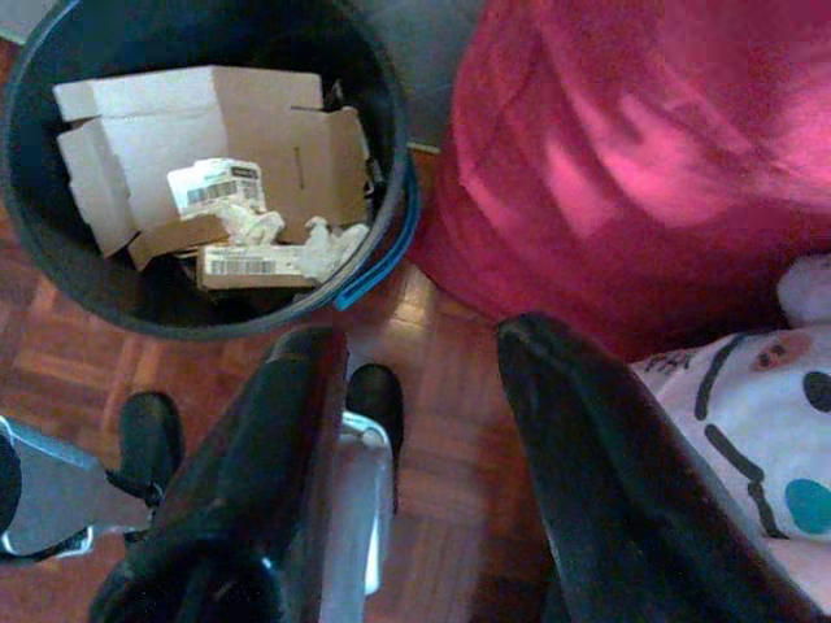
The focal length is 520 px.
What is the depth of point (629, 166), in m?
0.242
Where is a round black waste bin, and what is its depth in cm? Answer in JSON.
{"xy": [87, 38], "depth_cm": 39.9}
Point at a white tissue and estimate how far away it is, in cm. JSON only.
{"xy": [803, 288], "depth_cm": 27.6}
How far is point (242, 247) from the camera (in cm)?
46.7
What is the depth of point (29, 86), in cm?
37.7
